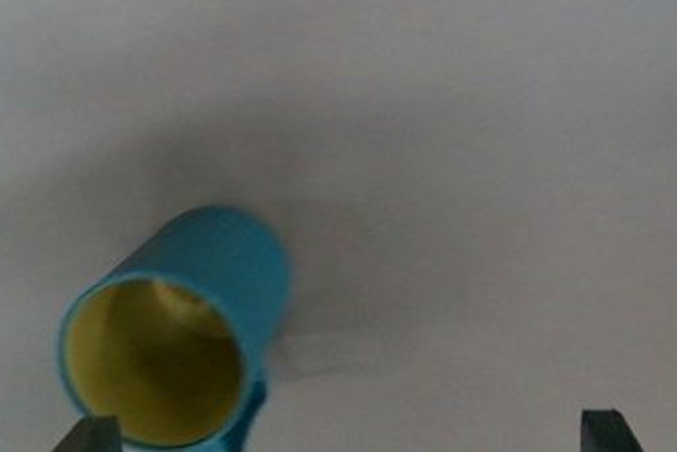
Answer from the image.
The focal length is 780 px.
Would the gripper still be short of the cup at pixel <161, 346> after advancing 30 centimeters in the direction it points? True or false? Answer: False
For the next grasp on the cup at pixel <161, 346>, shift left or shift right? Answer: Left
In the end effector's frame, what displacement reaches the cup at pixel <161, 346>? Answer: 10.5 centimeters left, 6.2 centimeters down, 20.6 centimeters forward
